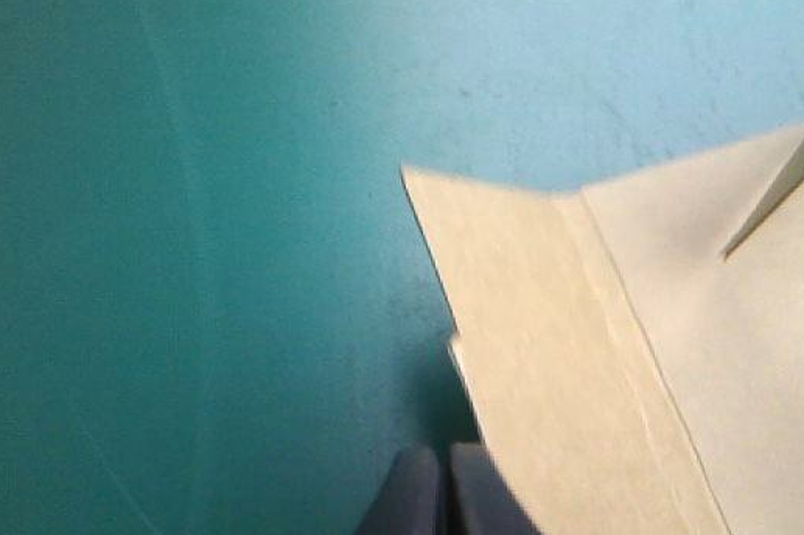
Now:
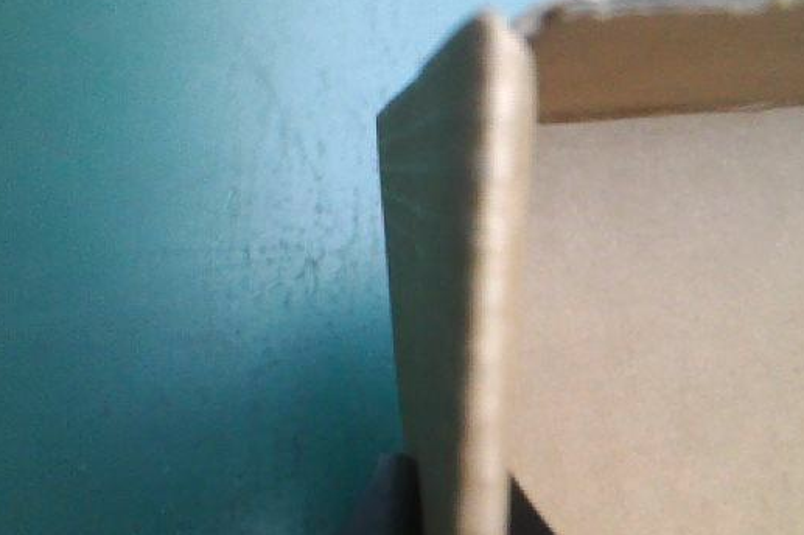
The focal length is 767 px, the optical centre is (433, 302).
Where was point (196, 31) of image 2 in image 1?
[551, 82]
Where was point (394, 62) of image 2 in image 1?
[718, 79]
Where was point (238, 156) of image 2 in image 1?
[601, 172]
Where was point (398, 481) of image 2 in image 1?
on the gripper
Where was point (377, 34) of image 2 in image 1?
[699, 60]
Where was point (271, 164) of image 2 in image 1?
[629, 175]
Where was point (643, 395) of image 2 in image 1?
out of view
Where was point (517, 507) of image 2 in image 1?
on the gripper
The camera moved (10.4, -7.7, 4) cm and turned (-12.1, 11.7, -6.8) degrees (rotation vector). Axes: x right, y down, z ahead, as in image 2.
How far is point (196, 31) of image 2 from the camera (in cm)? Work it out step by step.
Match in image 1: (551, 82)
Lens distortion: small
Corrected for the turn = (551, 82) rotated by (12.1, -11.7, 6.8) degrees = (434, -95)
Shift in x = 434 - 196 = 238 px
Pixels from centre = 434 - 433 = 1 px
Depth = (focal length * move right - pixels from centre * move ahead) / shift = (767 * 10.4 - 1 * 4) / 238 = (7976.8 - 4) / 238 = 7972.8 / 238 = 33.5 cm
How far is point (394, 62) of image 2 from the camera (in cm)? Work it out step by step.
Match in image 1: (718, 79)
Lens distortion: small
Corrected for the turn = (718, 79) rotated by (12.1, -11.7, 6.8) degrees = (600, -63)
Shift in x = 600 - 394 = 206 px
Pixels from centre = 600 - 433 = 167 px
Depth = (focal length * move right - pixels from centre * move ahead) / shift = (767 * 10.4 - 167 * 4) / 206 = (7976.8 - 668) / 206 = 7308.8 / 206 = 35.5 cm
